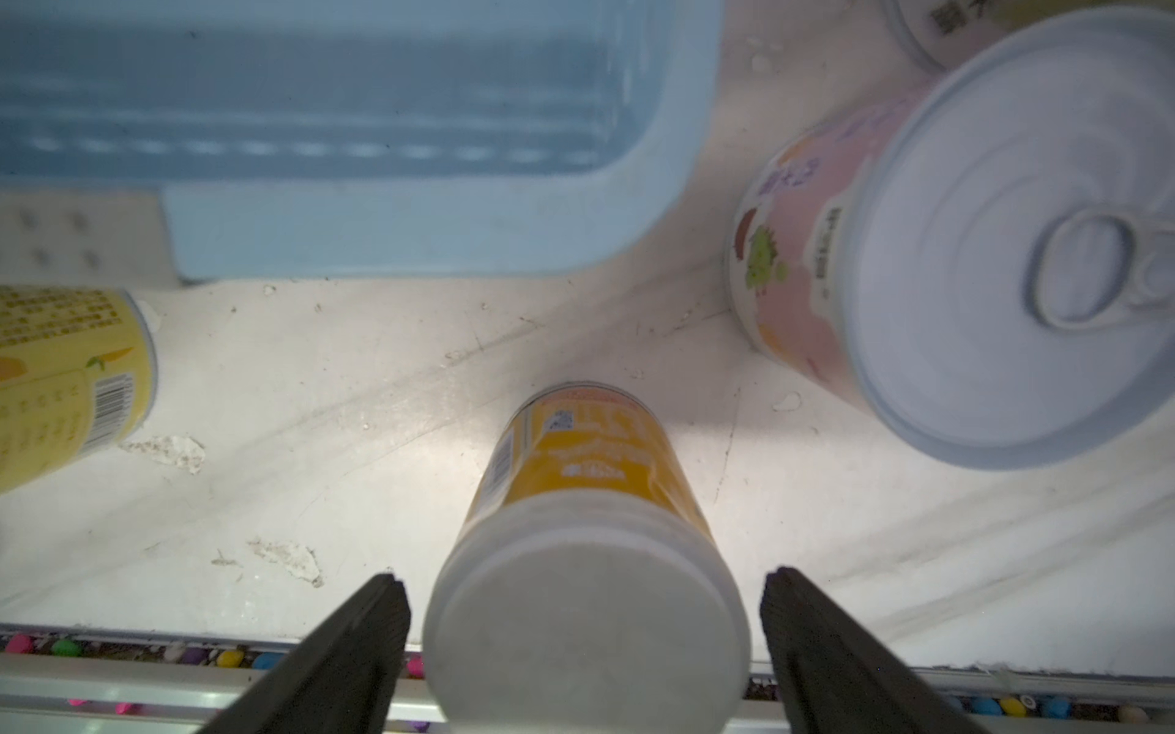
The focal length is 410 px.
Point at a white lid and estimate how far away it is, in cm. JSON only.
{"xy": [585, 620], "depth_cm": 7.7}
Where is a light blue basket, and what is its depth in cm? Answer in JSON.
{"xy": [357, 82], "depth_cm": 12.1}
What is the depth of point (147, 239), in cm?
5.1
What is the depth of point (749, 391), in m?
0.146
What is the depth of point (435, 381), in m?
0.145
